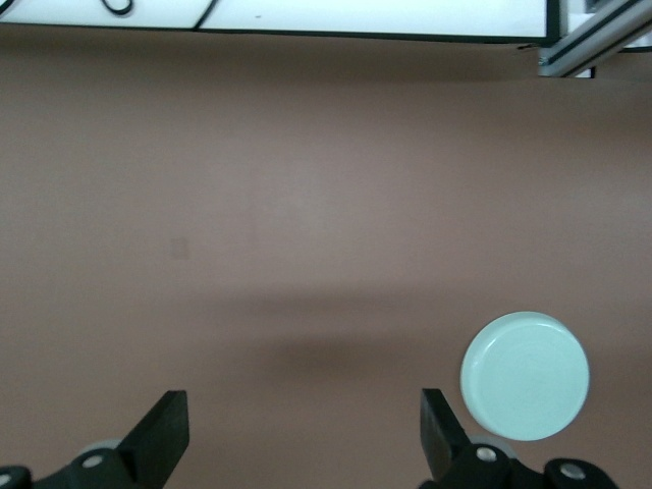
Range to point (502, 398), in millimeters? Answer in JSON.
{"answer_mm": 519}
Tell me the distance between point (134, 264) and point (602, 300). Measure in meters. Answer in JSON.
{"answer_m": 0.643}
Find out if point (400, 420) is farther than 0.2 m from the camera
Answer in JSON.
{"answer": true}
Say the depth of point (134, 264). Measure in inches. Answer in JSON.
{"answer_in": 20.3}
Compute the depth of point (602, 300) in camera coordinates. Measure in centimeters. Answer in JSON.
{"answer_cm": 55.1}
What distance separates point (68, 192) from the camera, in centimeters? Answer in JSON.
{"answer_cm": 50.9}
